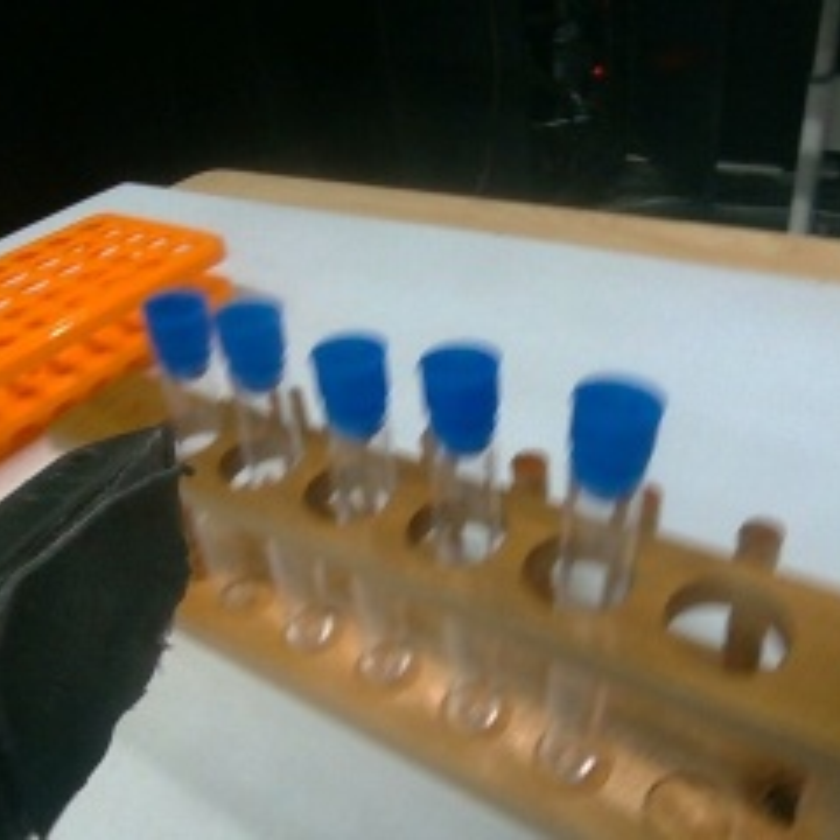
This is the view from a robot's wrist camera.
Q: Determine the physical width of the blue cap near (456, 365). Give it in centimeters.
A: 1.4 cm.
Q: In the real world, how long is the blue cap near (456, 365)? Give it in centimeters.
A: 2.2 cm.
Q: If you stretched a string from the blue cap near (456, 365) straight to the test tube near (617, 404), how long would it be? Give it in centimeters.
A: 3.3 cm.
